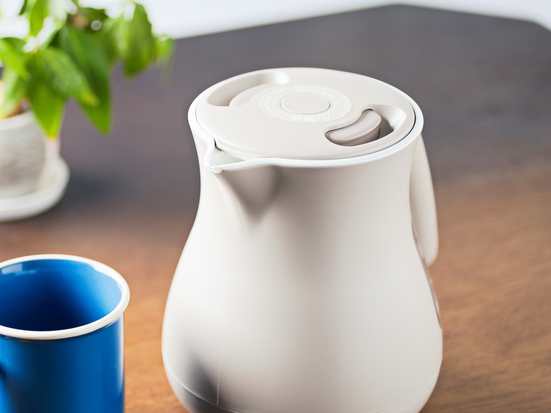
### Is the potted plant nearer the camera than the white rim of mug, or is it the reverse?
The white rim of mug.

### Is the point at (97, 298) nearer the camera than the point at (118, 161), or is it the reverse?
The point at (97, 298).

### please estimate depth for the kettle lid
62.7 cm.

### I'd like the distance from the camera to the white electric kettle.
61.3 cm.

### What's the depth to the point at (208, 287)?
64.1 cm.

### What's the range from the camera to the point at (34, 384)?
61.7 cm.

